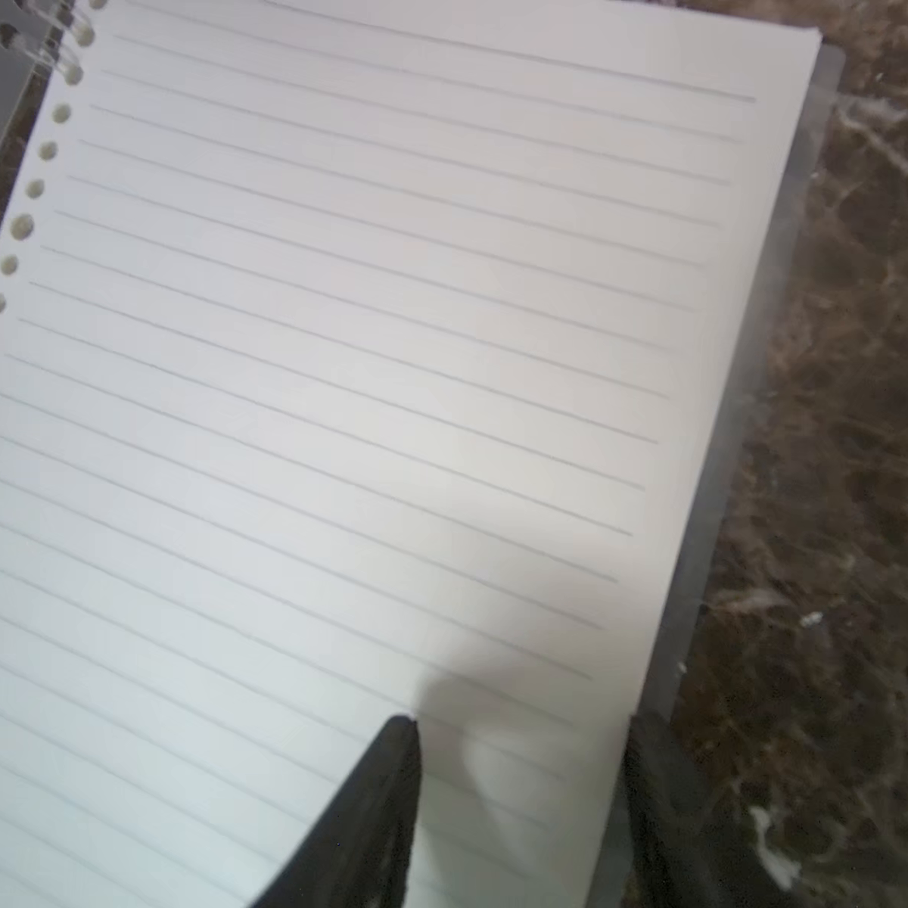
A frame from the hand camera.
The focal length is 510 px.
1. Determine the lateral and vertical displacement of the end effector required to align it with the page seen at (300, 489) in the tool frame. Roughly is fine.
Left 5 cm, up 3 cm.
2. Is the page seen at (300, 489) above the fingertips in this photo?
Yes.
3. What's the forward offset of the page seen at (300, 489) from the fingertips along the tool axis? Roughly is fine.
3 cm.
